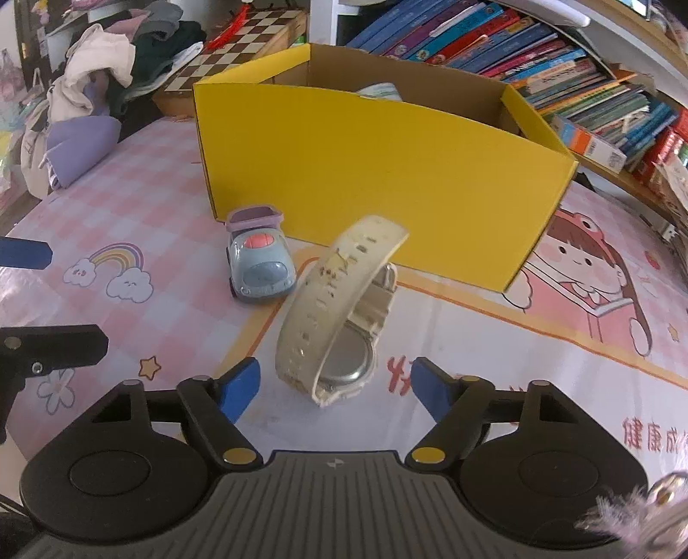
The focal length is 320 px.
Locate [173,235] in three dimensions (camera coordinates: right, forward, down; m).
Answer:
(-0.133, 0.241, -0.043)

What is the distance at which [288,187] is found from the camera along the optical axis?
207 mm

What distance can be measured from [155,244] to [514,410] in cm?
26.2

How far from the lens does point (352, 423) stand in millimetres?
159

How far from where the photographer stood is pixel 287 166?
194mm

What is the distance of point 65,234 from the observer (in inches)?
9.40

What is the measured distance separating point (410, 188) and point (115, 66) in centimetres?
46.6

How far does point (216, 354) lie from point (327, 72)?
0.328 metres

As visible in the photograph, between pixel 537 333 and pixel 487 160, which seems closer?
pixel 487 160

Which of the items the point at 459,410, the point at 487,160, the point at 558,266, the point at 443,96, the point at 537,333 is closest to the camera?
the point at 459,410

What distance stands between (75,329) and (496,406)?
15.4cm

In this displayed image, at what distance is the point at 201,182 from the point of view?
0.291 metres

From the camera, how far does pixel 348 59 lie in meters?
0.299

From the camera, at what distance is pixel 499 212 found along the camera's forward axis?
173 millimetres

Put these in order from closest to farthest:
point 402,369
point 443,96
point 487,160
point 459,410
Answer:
point 459,410 < point 487,160 < point 402,369 < point 443,96

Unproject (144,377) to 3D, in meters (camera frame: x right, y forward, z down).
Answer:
(-0.113, 0.163, 0.055)

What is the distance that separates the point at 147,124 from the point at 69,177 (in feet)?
0.567

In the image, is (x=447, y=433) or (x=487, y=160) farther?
(x=487, y=160)

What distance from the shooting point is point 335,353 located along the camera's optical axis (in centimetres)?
16.5

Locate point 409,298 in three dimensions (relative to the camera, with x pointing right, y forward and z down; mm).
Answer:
(51, 215, 8)

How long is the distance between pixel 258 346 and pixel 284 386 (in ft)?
0.097

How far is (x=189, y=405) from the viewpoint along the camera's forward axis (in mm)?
74

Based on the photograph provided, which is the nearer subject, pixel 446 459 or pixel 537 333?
pixel 446 459
